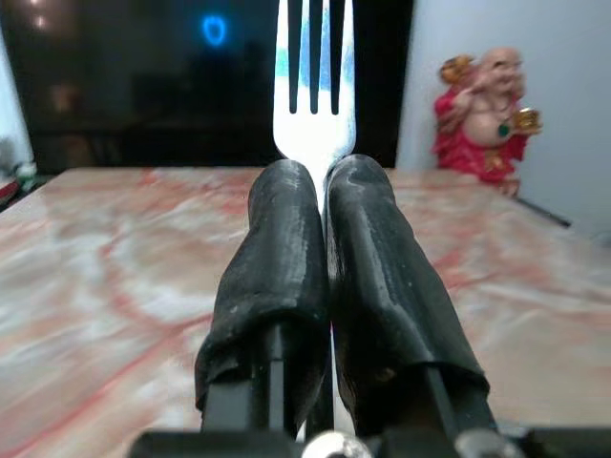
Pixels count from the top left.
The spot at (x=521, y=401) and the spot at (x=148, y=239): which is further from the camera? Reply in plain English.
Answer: That's the spot at (x=148, y=239).
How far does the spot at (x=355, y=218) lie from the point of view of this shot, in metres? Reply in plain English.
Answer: 0.071 m or so.
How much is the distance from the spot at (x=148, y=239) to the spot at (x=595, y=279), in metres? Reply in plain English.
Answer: Best guess: 0.580 m.
